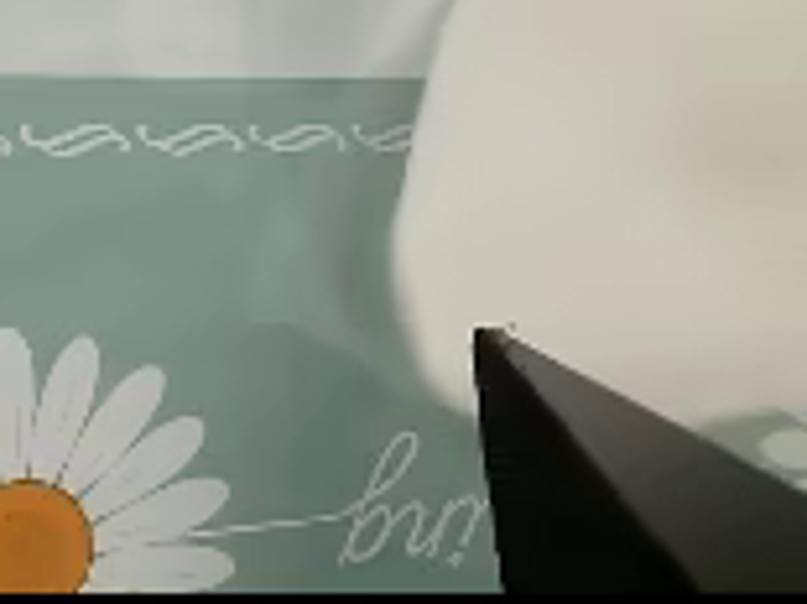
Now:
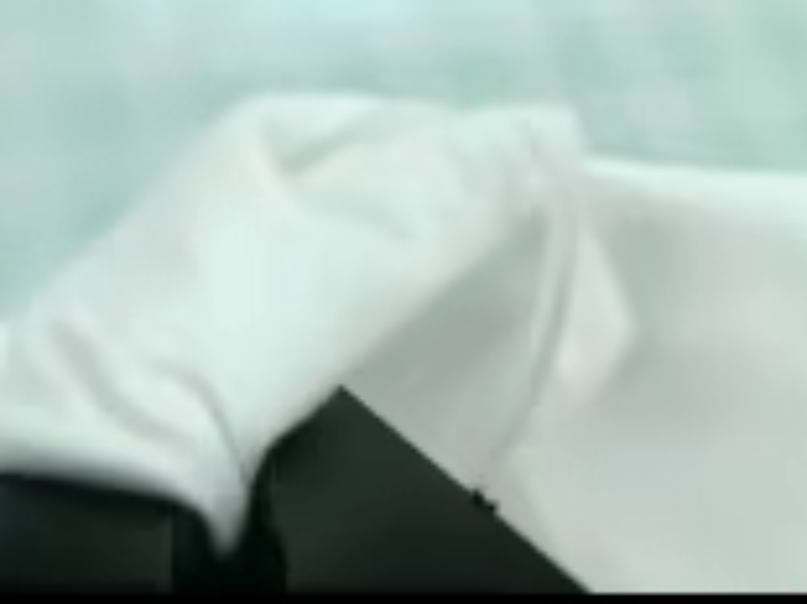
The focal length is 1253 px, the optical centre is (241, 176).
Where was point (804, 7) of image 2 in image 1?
out of view
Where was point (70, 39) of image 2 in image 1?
out of view
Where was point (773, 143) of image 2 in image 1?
out of view
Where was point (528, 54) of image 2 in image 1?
out of view
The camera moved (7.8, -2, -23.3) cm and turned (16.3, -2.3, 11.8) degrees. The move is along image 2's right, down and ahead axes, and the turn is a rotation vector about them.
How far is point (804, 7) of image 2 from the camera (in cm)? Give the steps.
Match in image 1: out of view, so can't triangulate
Depth ≈ 84.1 cm
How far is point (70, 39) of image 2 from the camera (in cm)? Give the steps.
Match in image 1: out of view, so can't triangulate
Depth ≈ 69.0 cm
